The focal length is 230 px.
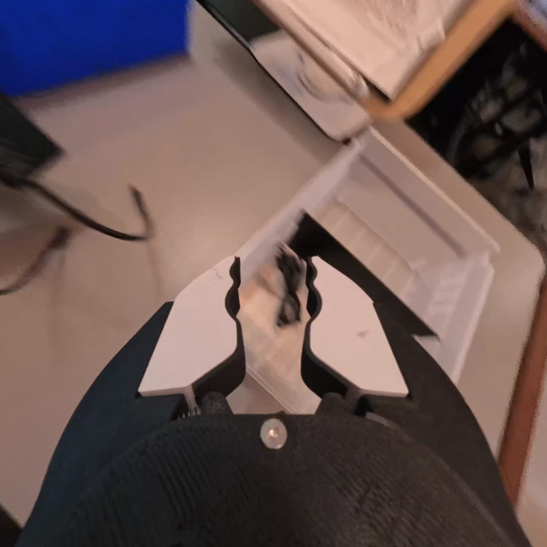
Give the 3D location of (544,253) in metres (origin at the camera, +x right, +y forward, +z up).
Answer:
(2.010, 1.705, 0.147)

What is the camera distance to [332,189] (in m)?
0.322

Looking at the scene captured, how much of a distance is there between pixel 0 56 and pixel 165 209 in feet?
0.691

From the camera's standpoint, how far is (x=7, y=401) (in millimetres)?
196

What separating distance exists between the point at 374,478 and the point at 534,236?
8.509 ft

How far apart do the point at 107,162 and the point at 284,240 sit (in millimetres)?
237

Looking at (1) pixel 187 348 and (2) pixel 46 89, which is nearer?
(1) pixel 187 348

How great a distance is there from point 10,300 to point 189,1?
0.428 metres

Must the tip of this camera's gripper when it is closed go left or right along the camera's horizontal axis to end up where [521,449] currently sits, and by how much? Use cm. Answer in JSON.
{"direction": "right", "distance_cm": 33.7}

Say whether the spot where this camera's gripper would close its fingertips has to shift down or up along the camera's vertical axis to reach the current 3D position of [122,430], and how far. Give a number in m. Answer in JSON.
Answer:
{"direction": "down", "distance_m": 0.045}

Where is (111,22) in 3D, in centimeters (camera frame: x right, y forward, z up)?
(-19.4, 27.5, 30.1)

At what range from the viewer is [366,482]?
0.142ft

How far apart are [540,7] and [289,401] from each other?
5.793 feet

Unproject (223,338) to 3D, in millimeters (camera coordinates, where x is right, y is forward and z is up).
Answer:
(-17, 77, -22)

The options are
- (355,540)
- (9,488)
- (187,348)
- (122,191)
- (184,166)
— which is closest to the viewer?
(355,540)

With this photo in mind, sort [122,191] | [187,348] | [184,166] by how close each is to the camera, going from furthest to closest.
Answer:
[184,166] > [122,191] > [187,348]

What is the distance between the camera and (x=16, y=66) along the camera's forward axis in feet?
0.818

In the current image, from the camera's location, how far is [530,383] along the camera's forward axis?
35.9cm

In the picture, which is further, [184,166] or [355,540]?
[184,166]

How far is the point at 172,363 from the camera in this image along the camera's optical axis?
69 millimetres

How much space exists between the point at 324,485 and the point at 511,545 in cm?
3.2

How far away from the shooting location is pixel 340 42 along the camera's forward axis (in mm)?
288

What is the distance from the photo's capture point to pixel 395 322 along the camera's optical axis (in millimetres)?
84

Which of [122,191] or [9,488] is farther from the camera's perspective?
[122,191]

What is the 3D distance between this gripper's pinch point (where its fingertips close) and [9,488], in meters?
0.277

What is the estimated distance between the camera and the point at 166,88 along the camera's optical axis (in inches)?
13.29

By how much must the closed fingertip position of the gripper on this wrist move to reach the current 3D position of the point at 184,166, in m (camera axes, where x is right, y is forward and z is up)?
(-0.121, 0.165, 0.137)
